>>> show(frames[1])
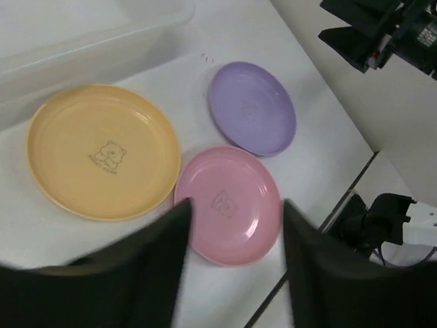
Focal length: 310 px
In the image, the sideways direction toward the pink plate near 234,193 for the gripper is left.
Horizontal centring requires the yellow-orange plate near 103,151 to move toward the right.
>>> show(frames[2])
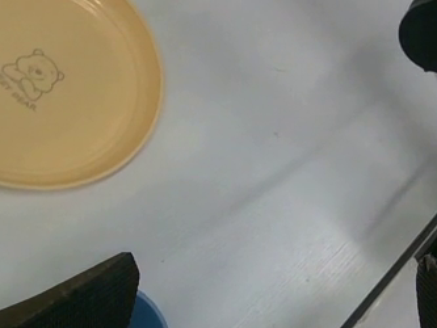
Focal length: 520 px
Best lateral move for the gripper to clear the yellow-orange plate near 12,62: right.
